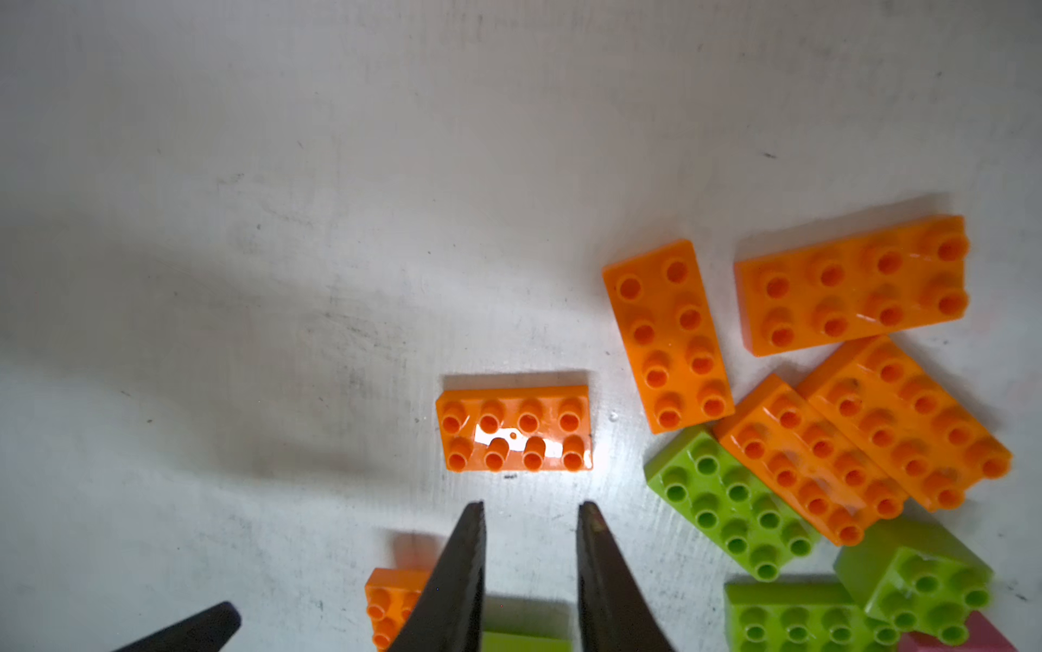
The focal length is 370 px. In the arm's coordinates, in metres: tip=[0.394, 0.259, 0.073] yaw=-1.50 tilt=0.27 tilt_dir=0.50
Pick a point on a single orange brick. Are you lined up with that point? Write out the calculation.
Single orange brick: at (513, 430)
Where the gripper would land: (541, 426)
Offset right in the picture: about -0.011 m
Offset up in the picture: about -0.003 m
Picture right, in the arm's axes = (cos(yaw), sin(yaw)) = (cos(-1.50), sin(-1.50)) = (0.071, -0.997)
Picture up, in the arm's axes = (-sin(yaw), cos(yaw)) = (0.997, 0.071)
Move = offset right * picture right + offset up * picture up = -0.011 * (0.071, -0.997) + (-0.003) * (0.997, 0.071) = (-0.004, 0.011) m
New position = tip + move = (0.394, 0.259) + (-0.004, 0.011) = (0.390, 0.270) m
Length of the move = sqrt((-0.004)^2 + 0.011^2) = 0.012 m
Lined up (within 0.02 m)? 0.012 < 0.02, so yes
